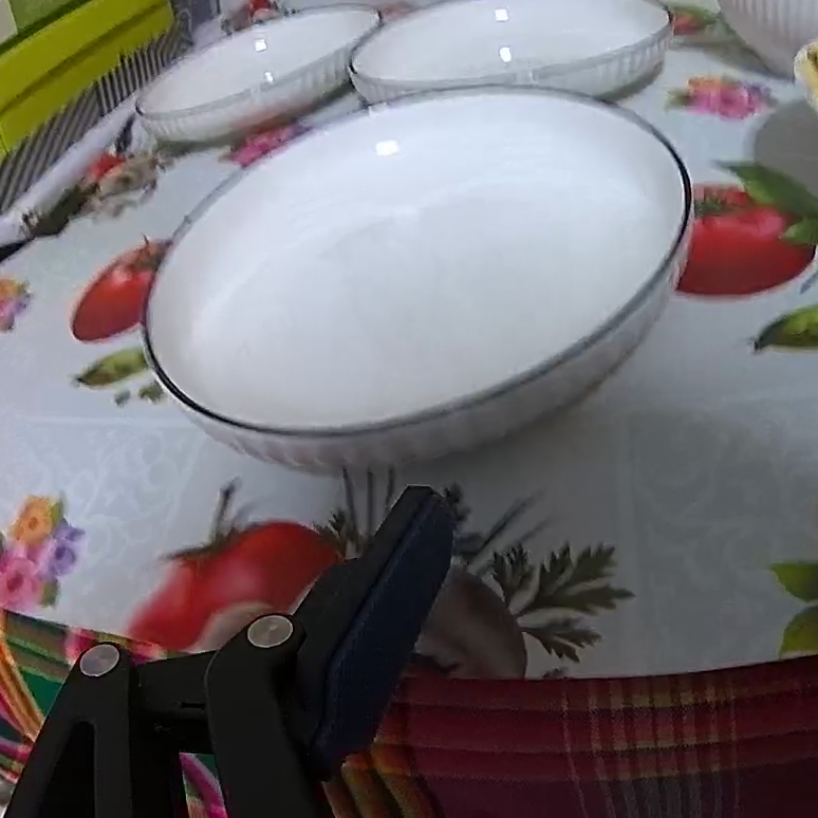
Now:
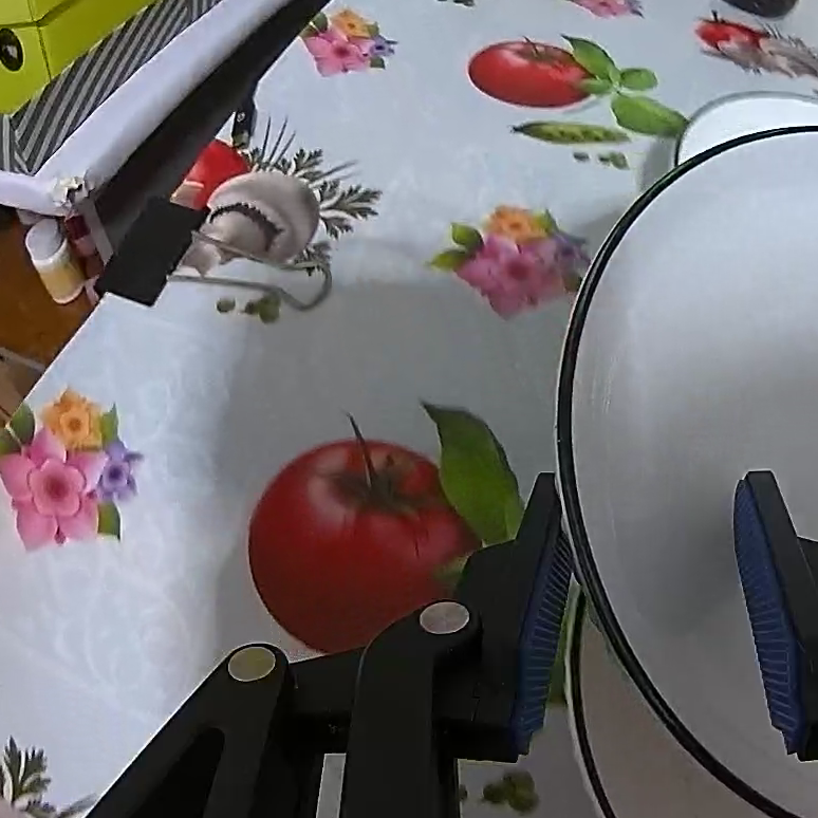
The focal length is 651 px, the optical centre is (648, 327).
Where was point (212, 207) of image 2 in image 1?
[100, 183]
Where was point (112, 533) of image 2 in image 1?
[8, 327]
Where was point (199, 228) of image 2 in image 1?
[90, 194]
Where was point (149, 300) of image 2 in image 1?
[57, 231]
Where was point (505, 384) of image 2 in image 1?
hidden
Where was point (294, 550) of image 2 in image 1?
[94, 299]
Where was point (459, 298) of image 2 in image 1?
[222, 169]
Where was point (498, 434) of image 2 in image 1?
hidden
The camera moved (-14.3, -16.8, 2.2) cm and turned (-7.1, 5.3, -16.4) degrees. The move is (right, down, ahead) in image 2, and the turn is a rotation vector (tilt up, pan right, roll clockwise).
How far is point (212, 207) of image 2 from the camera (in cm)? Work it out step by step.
In image 1: (100, 183)
Lens distortion: too large to triangulate
Depth ≈ 21.6 cm
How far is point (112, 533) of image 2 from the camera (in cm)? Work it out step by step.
In image 1: (8, 327)
Lens distortion: too large to triangulate
Depth ≈ 13.5 cm
